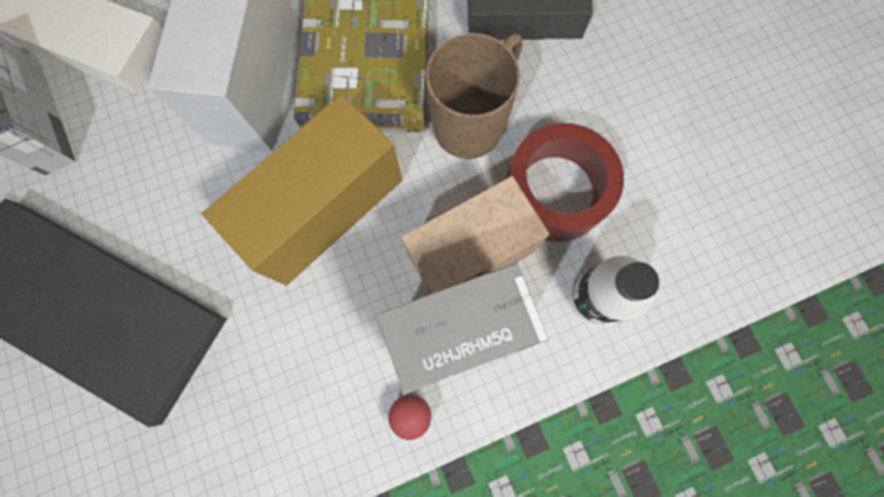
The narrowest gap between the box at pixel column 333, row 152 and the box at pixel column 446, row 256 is 0.06 meters.
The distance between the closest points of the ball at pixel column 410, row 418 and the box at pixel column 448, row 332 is 0.01 meters.
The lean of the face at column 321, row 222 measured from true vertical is 0°.
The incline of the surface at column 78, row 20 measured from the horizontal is 0°.
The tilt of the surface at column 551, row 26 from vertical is 0°.
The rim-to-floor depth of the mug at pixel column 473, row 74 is 0.10 meters.
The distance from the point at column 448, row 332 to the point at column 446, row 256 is 0.10 meters.
